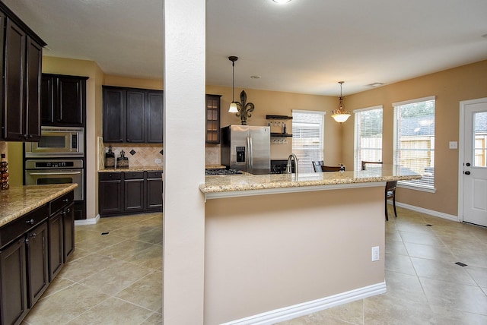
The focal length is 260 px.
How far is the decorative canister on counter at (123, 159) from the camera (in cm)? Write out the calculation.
Edge pixels: (122, 149), (122, 168)
Actual span ~ 38.2 cm
Span in the image = 168 - 149 = 19 px
Distance = focal length * actual span / span in the image = 260 * 38.2 / 19 = 522.7 cm
